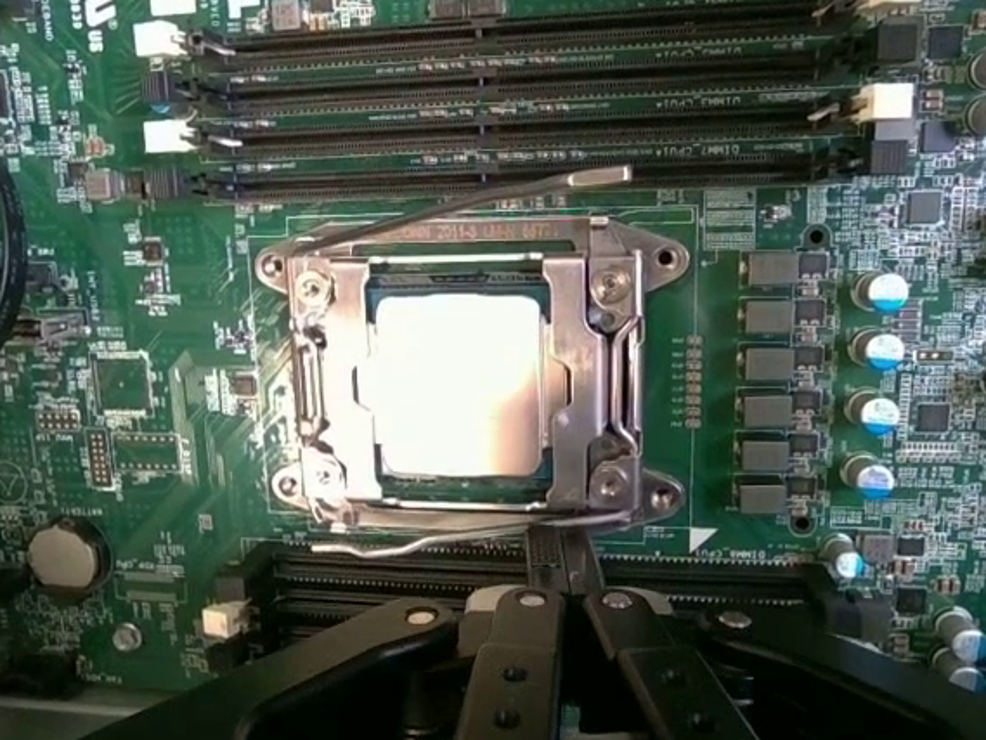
the cpu at (465, 385) span across: 43 mm.
